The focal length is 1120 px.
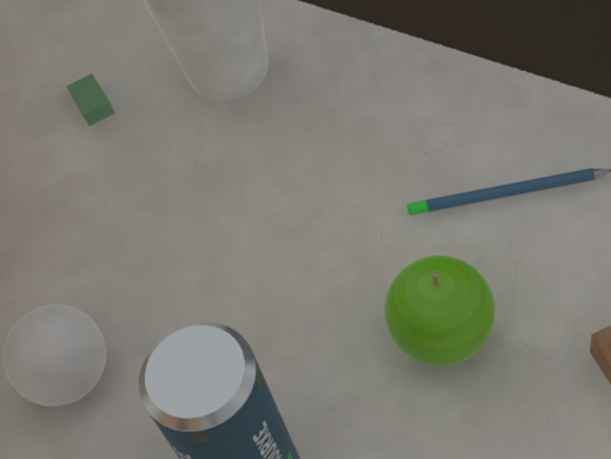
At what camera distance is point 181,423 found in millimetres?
484

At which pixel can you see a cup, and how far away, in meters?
[208, 14], 0.678 meters

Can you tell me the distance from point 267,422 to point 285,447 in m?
0.040

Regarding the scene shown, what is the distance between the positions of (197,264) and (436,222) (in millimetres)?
148

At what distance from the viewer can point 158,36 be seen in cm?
80.3

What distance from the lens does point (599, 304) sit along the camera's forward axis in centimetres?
62.8

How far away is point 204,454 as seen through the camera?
0.505 metres

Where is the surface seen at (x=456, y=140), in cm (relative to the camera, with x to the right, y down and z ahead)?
(9.6, -5.6, 70.7)

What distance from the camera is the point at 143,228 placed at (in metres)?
0.710

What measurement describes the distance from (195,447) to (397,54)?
0.352 metres

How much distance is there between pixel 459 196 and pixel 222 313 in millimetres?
158

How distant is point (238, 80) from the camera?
0.741m

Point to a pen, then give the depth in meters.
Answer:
(506, 190), 0.672 meters

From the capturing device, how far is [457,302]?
1.916 ft

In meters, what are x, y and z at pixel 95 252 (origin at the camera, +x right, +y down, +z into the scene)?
(-0.132, 0.015, 0.706)

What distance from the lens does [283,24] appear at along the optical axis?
78.8 centimetres
